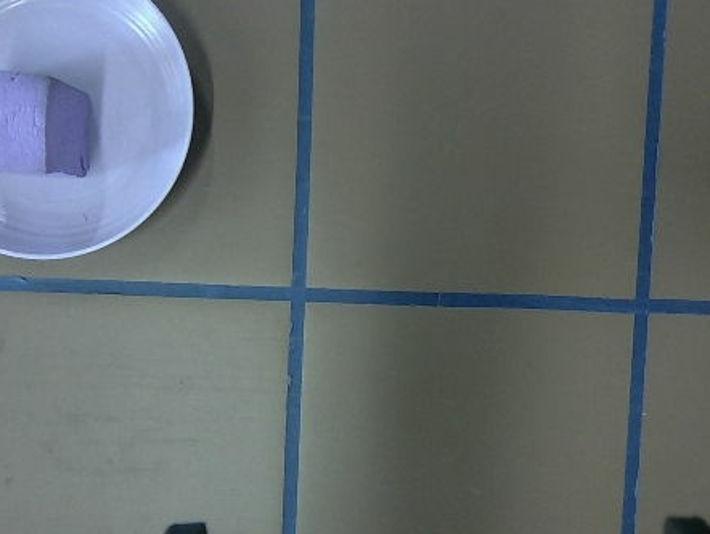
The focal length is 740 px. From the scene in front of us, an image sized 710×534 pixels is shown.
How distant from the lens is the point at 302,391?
521 millimetres

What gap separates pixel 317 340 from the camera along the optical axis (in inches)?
20.45

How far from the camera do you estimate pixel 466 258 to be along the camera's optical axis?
0.515 meters

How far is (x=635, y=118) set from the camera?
20.02 inches

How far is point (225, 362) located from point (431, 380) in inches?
5.67

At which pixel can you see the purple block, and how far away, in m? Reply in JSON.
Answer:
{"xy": [20, 121], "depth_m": 0.453}

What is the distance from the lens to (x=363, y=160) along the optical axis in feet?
1.683

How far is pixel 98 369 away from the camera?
52.3 centimetres

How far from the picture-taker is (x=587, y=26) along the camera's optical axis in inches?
19.93

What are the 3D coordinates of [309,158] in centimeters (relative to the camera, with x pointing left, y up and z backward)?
(3.1, 7.5, -51.4)

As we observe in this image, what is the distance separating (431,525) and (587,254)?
21.9cm

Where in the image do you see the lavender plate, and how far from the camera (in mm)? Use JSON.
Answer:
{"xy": [127, 188], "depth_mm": 511}

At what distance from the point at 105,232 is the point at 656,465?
414mm

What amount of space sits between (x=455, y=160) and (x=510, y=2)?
114 millimetres

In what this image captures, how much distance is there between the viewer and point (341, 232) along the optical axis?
51.6cm

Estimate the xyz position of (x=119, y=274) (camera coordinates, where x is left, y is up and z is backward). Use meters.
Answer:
(0.163, -0.005, -0.519)
